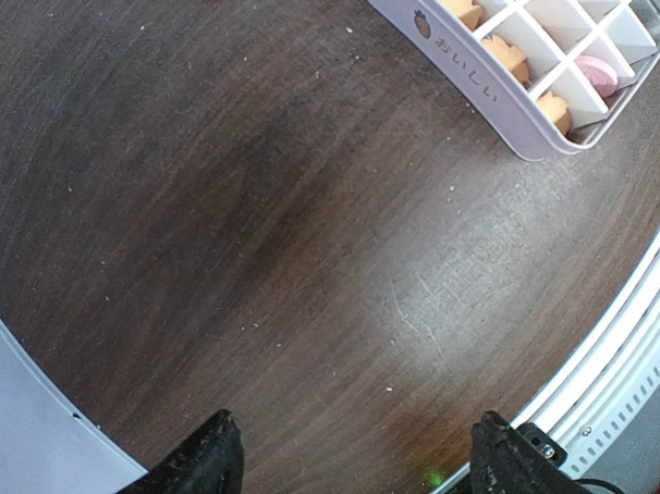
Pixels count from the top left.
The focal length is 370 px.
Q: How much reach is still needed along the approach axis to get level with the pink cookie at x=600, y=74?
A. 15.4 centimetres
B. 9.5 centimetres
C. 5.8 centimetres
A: A
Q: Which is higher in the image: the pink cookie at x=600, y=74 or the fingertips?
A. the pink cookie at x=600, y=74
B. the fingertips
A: A
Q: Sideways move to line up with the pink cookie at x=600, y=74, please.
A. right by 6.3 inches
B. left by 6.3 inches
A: A
